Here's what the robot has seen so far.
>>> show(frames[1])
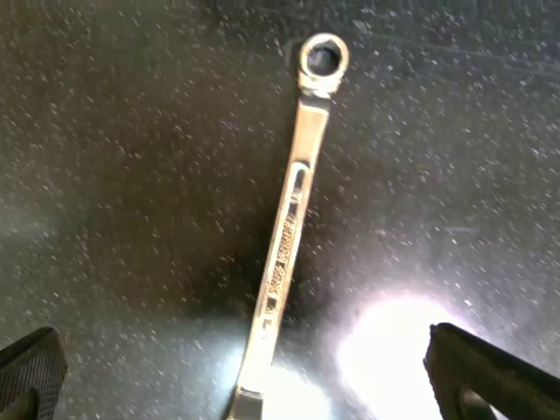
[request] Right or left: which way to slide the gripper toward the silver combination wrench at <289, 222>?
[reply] right
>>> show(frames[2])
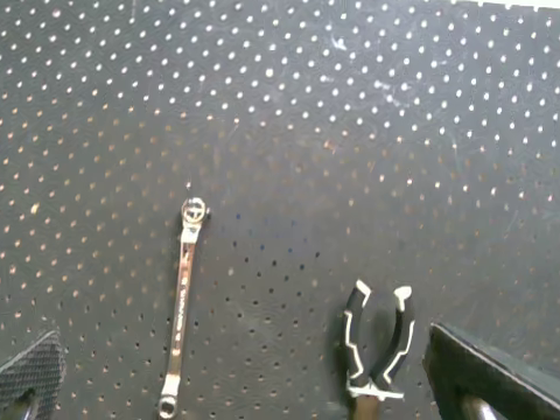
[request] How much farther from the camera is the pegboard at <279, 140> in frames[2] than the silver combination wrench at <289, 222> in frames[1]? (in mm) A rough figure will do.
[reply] 184
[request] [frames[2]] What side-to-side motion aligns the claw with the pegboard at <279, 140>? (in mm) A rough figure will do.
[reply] right by 22
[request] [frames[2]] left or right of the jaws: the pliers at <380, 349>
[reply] right
